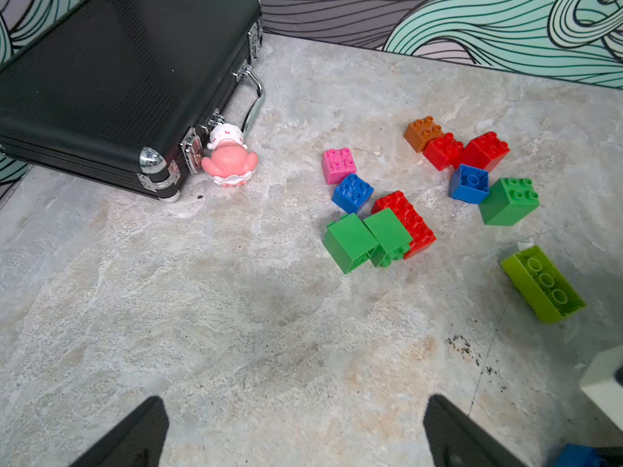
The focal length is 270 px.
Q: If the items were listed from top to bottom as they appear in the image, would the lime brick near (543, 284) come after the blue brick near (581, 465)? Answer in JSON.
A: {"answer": "no"}
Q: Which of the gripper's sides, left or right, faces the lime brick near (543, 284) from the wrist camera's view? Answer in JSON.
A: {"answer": "right"}
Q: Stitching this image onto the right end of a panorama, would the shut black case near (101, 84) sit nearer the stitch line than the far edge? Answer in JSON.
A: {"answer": "yes"}
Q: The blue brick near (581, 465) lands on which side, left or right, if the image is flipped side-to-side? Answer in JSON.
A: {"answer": "left"}
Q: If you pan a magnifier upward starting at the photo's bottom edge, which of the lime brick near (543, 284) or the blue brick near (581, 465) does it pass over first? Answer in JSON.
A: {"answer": "the blue brick"}
